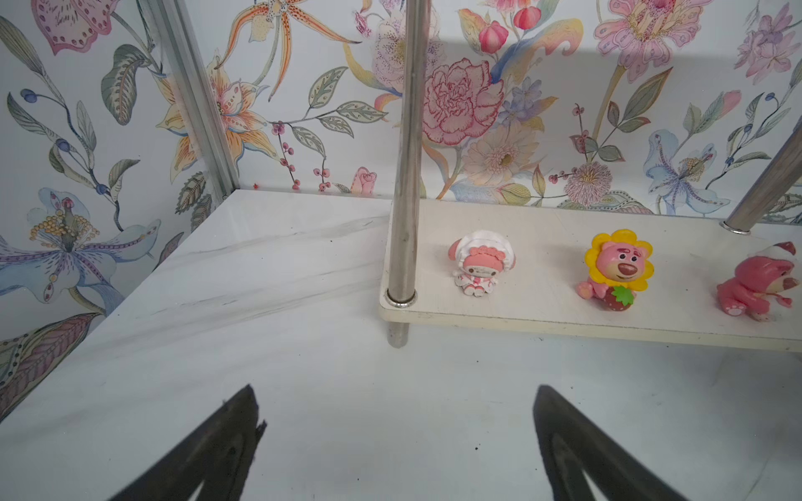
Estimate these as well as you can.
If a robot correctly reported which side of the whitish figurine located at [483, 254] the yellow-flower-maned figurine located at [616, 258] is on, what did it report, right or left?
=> right
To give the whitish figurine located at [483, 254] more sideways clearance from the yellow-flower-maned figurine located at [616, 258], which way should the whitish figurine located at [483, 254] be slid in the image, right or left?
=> left
